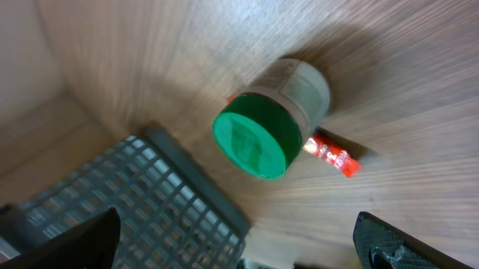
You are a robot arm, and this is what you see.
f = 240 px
I'd like to know the width of the green cap.
My estimate is 6 cm.

